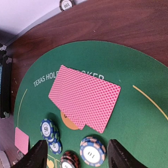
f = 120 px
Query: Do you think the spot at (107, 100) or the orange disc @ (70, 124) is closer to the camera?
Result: The spot at (107, 100)
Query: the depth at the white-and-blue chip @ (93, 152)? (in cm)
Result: Around 14.2 cm
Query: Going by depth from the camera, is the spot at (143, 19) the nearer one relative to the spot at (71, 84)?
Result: Yes
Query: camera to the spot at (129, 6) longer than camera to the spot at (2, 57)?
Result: No
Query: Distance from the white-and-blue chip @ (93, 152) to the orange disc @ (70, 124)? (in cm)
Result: Around 5.6 cm
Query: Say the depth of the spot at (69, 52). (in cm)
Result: Around 18.2 cm
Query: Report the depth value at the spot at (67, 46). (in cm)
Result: Around 18.5 cm
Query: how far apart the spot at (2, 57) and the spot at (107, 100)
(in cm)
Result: Around 36.1 cm
